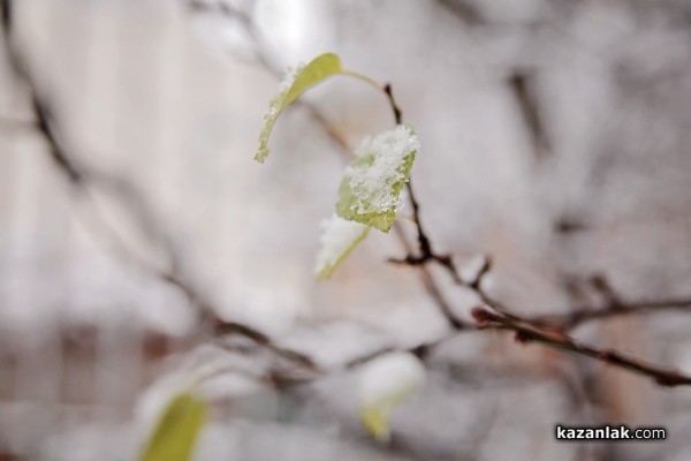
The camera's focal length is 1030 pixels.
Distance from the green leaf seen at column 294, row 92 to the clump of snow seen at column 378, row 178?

36 millimetres.

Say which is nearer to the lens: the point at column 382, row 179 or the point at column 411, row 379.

The point at column 382, row 179.

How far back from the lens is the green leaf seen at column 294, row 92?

291 millimetres.

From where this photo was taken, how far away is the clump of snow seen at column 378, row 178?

279 millimetres.

